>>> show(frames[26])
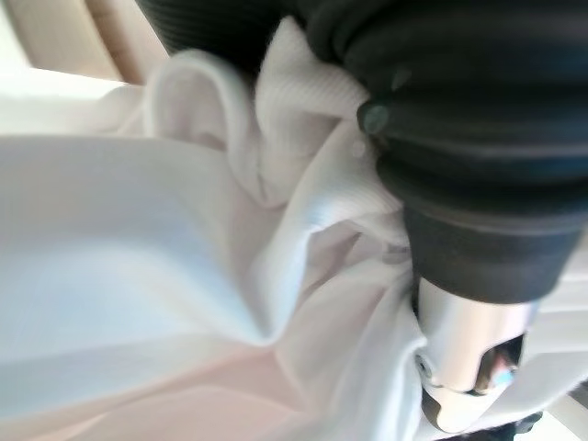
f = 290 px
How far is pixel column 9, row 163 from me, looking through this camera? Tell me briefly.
Maybe 81 mm.
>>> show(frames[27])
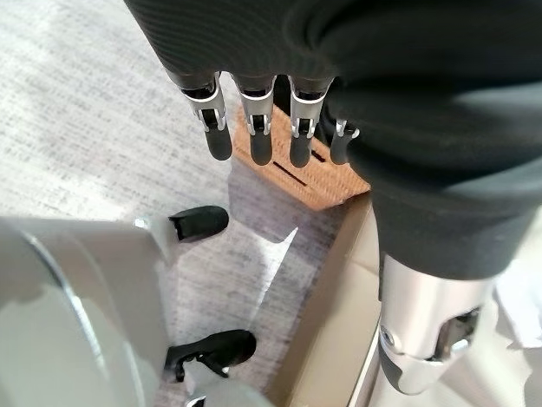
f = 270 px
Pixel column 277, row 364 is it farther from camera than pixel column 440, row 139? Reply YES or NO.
YES
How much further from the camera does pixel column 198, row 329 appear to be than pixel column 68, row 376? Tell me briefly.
Roughly 359 mm farther from the camera.
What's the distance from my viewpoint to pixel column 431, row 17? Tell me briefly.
43 mm from the camera.
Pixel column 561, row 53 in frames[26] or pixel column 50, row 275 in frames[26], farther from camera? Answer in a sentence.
Pixel column 50, row 275 in frames[26] is further away.
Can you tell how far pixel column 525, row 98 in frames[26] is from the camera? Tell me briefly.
43 mm from the camera.
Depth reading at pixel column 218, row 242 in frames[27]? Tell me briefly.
Roughly 590 mm.
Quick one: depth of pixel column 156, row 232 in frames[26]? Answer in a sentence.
Pixel column 156, row 232 in frames[26] sits about 83 mm away.
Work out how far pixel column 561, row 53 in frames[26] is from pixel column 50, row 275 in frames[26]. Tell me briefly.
Around 116 mm.
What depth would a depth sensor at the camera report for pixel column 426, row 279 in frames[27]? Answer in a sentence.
I'd estimate 62 mm.
